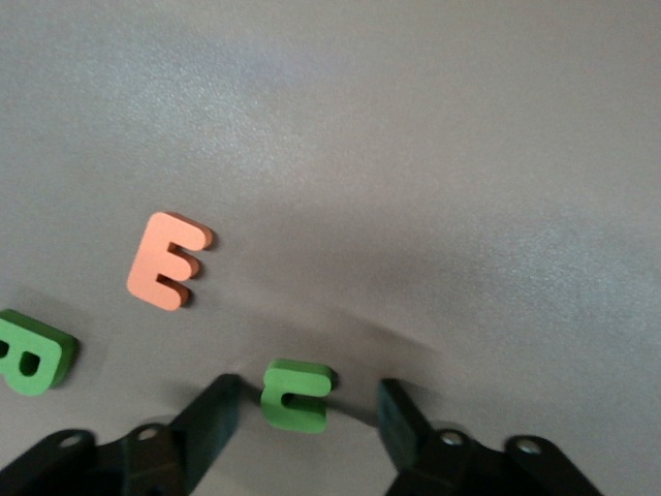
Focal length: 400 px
1. Any idea how wide the orange letter @ column 159, row 262 is (centimetres)? Just the number.
2.2
2. Longest side of the orange letter @ column 159, row 262 — how long (centimetres)? Just the number.
3.2
3. Straight-line distance, the orange letter @ column 159, row 262 to the small green letter @ column 287, row 377 (centimetres)? Just the number.
6.0
